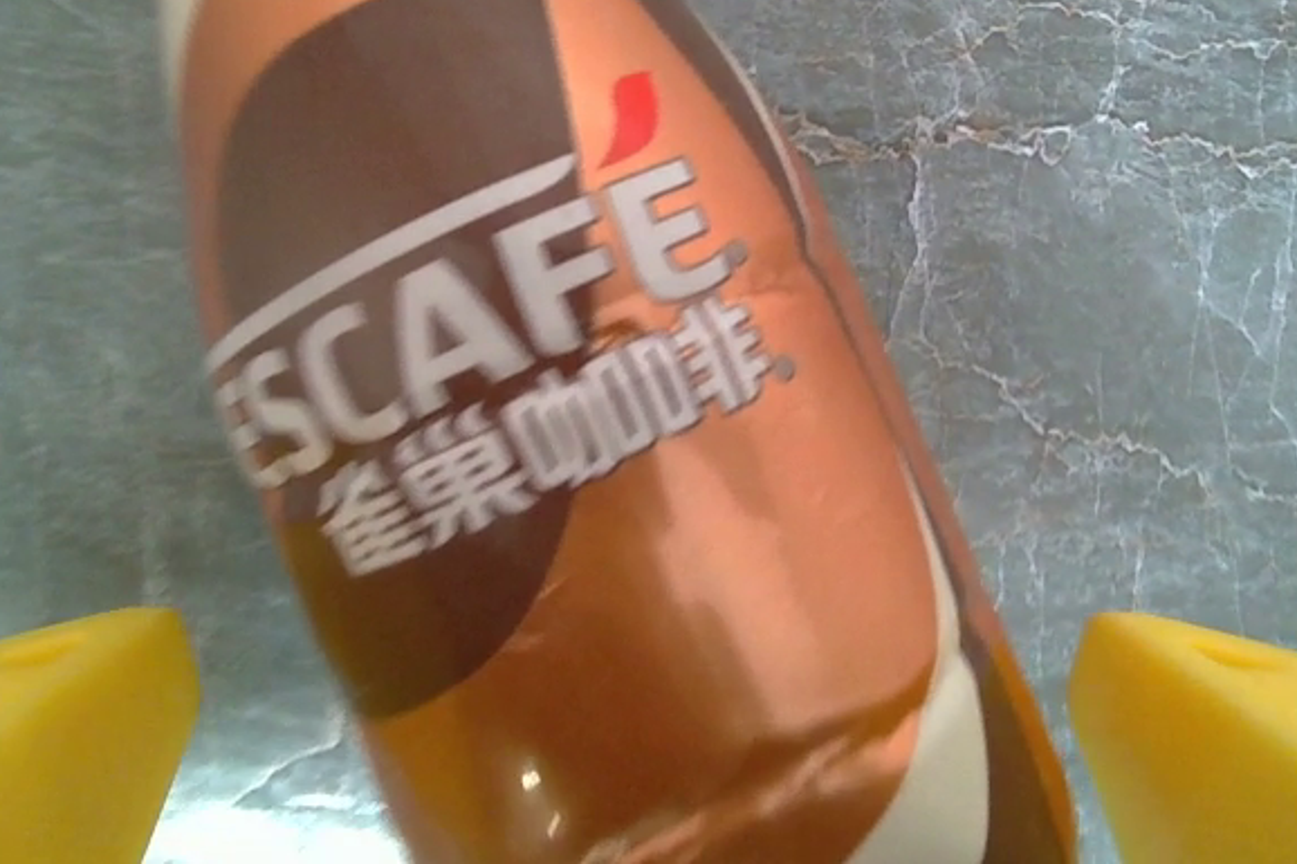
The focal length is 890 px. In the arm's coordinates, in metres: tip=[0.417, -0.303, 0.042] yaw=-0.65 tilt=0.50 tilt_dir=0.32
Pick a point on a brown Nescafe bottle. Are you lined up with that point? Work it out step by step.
Brown Nescafe bottle: at (564, 405)
Where the gripper would land: (630, 654)
Gap right in the image ~ -0.014 m
Gap up in the image ~ 0.031 m
Image right, in the arm's axes = (cos(yaw), sin(yaw)) = (cos(-0.65), sin(-0.65)) = (0.796, -0.605)
Image up, in the arm's axes = (-sin(yaw), cos(yaw)) = (0.605, 0.796)
Move = gap right * image right + gap up * image up = -0.014 * (0.796, -0.605) + 0.031 * (0.605, 0.796) = (0.008, 0.033) m
New position = tip + move = (0.417, -0.303) + (0.008, 0.033) = (0.425, -0.270) m
Distance to move = sqrt(0.008**2 + 0.033**2) = 0.034 m
Lined up (within 0.02 m)? 0.034 >= 0.02, so no
